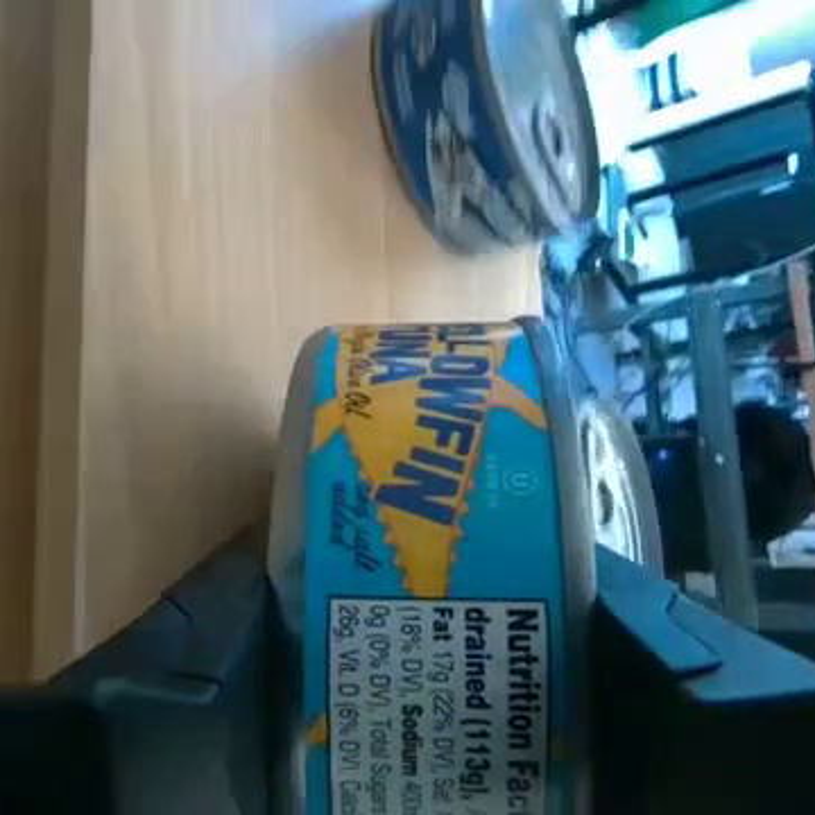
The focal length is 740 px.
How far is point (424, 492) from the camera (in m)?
0.078
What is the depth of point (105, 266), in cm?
11.5
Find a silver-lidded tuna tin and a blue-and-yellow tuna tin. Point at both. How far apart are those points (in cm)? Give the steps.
Silver-lidded tuna tin: at (483, 100), depth ~ 17.7 cm
Blue-and-yellow tuna tin: at (431, 528), depth ~ 7.6 cm
Offset across the image ~ 9.1 cm
Depth offset = 17.7 - 7.6 = 10.1 cm
Straight-line distance = sqrt(offset across the image**2 + depth offset**2) = sqrt(9.1**2 + 10.1**2) = 13.6 cm
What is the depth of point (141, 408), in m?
0.116
